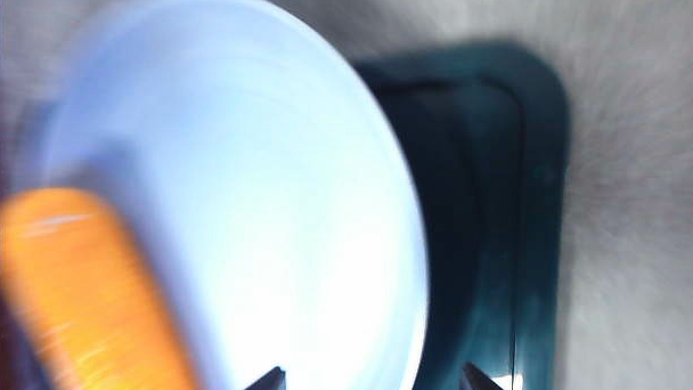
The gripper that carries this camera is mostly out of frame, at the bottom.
(1) What side-to-side motion aligns the claw with the bumpy orange-yellow corn at (95,317) (mm)? Tell me briefly.
Solution: Maybe 109 mm left.
(2) Which way is the light-blue plate at (283,213), left or right of the gripper jaws? Tell me briefly.
Solution: It's left for the light-blue plate at (283,213).
(3) How far does the arm still need to advance before the fingertips are even with the light-blue plate at (283,213) (mm)? Tell me briefly.
Solution: About 86 mm.
(4) How far should I advance the hand so its fingertips are level with the bumpy orange-yellow corn at (95,317) (mm)? Tell me briefly.
Solution: Approx. 76 mm.
(5) My hand camera: how far up or down to the light-blue plate at (283,213) from my aim (mm)? Tell me briefly.
Solution: Around 17 mm up, I think.
